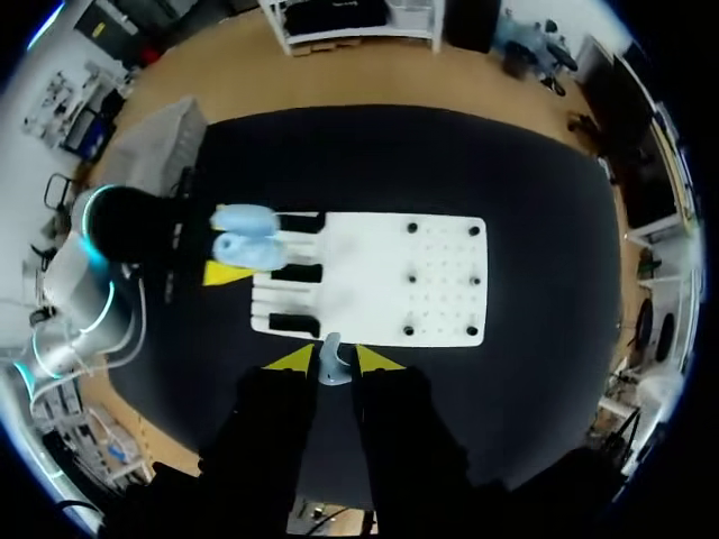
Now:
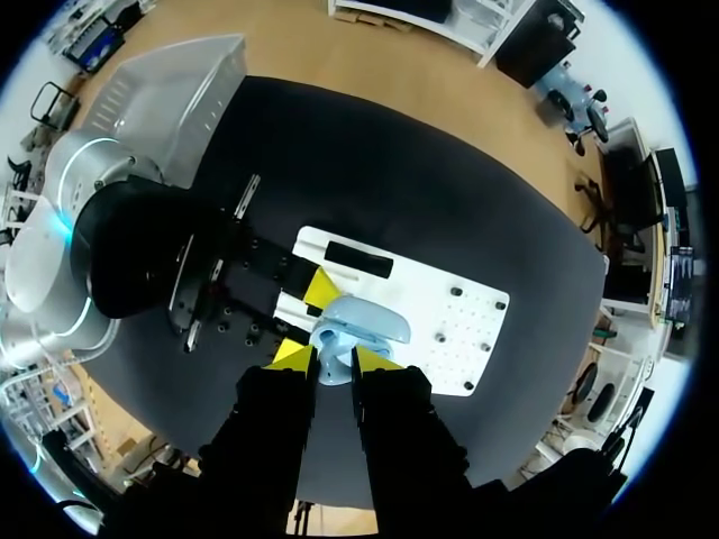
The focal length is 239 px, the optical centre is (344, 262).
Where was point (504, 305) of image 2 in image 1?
[479, 230]
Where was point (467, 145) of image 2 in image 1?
[389, 106]
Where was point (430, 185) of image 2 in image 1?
[360, 148]
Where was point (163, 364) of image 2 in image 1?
[180, 367]
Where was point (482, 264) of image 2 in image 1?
[436, 197]
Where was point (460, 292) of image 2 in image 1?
[416, 227]
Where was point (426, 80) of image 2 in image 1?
[390, 82]
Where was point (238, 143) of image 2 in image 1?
[210, 173]
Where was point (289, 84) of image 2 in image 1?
[237, 120]
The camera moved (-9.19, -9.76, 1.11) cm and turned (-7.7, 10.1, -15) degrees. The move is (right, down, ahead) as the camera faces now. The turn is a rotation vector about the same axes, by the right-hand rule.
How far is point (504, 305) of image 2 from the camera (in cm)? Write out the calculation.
In image 1: (479, 230)
Lens distortion: too large to triangulate
Estimated depth ≈ 26.9 cm
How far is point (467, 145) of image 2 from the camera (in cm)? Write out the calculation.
In image 1: (389, 106)
Lens distortion: too large to triangulate
Estimated depth ≈ 27.8 cm
